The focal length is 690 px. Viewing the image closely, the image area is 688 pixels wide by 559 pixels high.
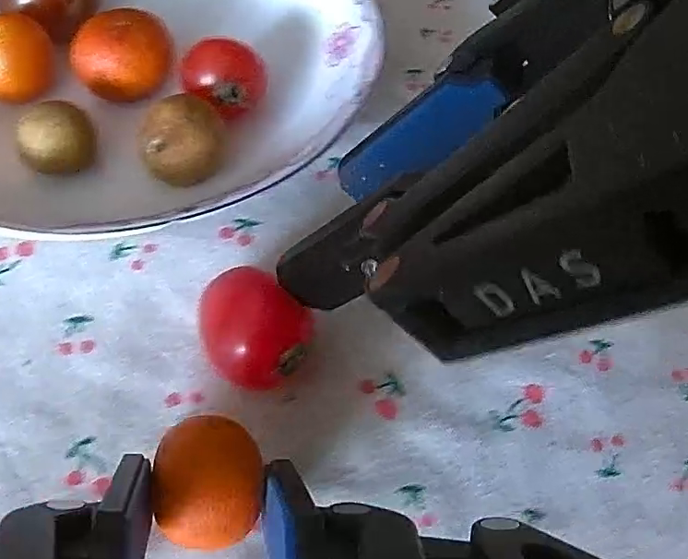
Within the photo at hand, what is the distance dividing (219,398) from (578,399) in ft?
0.345

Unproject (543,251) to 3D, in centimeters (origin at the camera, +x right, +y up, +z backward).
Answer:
(2.5, 0.4, -8.3)

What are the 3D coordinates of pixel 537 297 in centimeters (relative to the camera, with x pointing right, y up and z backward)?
(2.6, -0.2, -9.0)

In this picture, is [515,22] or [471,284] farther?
[515,22]

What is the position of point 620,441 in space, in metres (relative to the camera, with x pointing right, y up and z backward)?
(0.084, -0.046, -0.189)

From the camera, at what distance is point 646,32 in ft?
0.288

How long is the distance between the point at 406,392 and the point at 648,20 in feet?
0.413

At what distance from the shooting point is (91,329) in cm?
18.8

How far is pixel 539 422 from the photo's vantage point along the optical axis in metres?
0.190

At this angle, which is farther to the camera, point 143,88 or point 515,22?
point 143,88

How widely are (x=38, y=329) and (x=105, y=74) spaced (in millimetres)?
89

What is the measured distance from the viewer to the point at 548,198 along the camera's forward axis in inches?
3.19

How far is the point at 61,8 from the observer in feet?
0.738

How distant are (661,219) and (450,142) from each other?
103 mm

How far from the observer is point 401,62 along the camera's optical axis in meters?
0.263

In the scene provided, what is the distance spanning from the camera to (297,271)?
16.7 cm

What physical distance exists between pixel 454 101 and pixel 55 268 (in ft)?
0.415

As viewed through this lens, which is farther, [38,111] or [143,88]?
[143,88]

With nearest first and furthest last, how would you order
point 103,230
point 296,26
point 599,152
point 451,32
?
point 599,152 → point 103,230 → point 296,26 → point 451,32

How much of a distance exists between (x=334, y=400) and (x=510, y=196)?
4.11 inches

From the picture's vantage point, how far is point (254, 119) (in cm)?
22.6

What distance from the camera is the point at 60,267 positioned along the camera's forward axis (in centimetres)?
19.7

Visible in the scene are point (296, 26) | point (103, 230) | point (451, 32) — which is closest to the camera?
point (103, 230)
